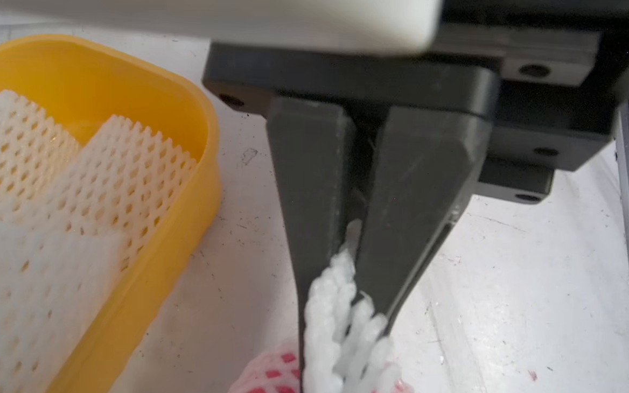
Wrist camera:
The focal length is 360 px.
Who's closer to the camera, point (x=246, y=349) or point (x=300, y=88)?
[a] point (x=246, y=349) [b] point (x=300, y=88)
b

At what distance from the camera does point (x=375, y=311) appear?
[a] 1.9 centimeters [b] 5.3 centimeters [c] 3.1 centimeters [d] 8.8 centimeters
d

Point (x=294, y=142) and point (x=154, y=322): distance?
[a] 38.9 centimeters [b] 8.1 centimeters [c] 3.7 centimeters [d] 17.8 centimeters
d

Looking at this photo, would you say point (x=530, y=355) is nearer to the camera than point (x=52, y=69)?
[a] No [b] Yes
b

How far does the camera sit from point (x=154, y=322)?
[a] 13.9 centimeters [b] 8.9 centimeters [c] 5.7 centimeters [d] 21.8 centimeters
d

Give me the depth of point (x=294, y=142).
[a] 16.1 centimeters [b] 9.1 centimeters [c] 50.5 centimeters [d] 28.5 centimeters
b

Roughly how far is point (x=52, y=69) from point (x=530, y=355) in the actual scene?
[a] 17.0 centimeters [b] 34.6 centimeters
b

